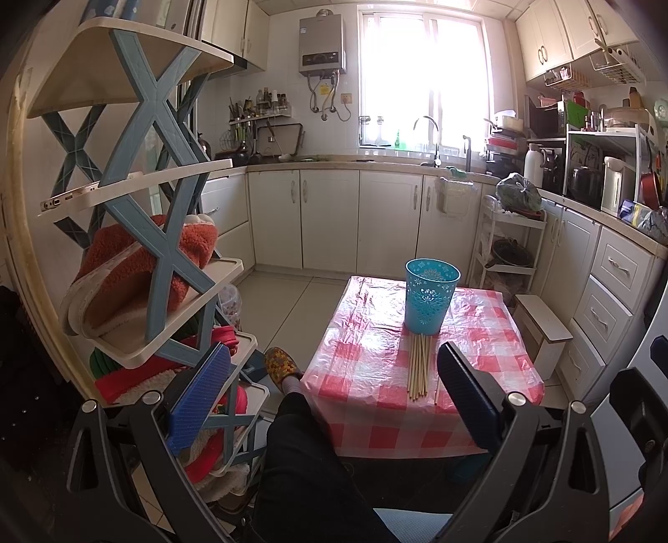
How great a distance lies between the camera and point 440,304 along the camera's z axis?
552mm

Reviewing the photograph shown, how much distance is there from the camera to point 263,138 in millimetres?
1844

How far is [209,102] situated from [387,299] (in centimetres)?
208.9

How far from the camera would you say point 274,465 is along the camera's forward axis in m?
0.321

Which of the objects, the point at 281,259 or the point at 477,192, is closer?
the point at 477,192

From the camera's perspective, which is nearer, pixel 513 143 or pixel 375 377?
pixel 375 377

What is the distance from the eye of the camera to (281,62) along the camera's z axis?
5.259 ft

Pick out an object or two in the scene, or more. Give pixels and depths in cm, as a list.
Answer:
- small white stool [543, 330]: 78.9 cm
- red-checked tablecloth [368, 334]: 60.8 cm
- blue plastic cup [430, 296]: 54.5 cm

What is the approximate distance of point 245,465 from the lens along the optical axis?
1.451 feet

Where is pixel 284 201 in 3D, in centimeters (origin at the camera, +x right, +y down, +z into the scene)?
(-30.8, -45.2, 159.9)

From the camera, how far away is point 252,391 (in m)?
0.538

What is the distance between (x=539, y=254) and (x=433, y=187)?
0.753m

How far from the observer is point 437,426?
397mm

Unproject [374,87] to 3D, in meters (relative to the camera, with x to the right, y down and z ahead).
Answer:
(0.337, -1.457, 1.641)

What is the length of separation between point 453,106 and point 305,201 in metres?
1.417

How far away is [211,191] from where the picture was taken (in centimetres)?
125.2

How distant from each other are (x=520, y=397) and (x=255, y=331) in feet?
4.370

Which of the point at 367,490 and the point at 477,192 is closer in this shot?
the point at 367,490
